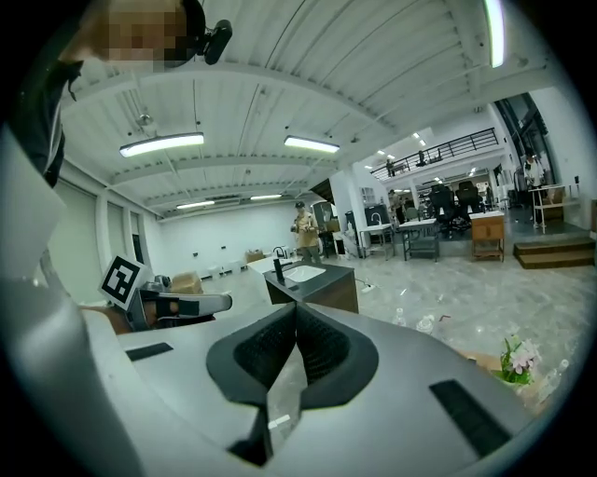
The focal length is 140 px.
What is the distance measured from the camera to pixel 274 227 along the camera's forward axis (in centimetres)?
546.4

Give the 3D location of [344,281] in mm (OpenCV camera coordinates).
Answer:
(332, 325, 932)

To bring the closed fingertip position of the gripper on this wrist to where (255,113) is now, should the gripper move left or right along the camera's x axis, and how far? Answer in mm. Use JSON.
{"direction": "left", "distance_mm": 596}

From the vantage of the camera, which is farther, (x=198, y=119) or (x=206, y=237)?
(x=206, y=237)

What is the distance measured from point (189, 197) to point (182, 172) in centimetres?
124.6

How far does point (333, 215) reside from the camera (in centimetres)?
559.9

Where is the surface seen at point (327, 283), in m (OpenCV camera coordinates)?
(0.195, 0.307, 0.858)

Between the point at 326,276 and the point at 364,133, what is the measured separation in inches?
123.88

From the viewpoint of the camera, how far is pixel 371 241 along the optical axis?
141.45 inches

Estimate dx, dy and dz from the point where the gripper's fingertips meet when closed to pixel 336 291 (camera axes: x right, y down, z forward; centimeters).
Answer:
(26.9, 32.1, 78.4)

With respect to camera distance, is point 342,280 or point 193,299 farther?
point 342,280

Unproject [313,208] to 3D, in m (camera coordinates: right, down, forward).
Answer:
(0.666, -1.095, 5.548)

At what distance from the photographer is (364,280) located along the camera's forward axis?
2243 mm

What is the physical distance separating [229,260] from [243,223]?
4.834ft

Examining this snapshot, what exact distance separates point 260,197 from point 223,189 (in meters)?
1.354

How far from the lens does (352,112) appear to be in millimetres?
1665

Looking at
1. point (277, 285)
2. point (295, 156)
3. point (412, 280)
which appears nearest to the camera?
point (277, 285)

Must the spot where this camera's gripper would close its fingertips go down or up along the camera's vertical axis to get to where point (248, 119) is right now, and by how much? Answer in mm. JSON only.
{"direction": "up", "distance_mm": 1793}

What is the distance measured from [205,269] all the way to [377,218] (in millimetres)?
5709

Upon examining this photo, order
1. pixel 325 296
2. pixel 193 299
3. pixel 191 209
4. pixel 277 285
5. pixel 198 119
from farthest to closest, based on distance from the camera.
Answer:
pixel 191 209, pixel 198 119, pixel 277 285, pixel 325 296, pixel 193 299

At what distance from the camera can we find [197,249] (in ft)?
14.447

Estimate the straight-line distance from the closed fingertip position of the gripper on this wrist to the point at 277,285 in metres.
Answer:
1.069

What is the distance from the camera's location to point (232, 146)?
226.4 centimetres

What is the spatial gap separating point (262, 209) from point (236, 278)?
271.2cm

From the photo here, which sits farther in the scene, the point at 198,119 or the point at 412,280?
the point at 412,280

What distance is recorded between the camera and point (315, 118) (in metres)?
1.963

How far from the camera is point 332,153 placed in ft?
10.837
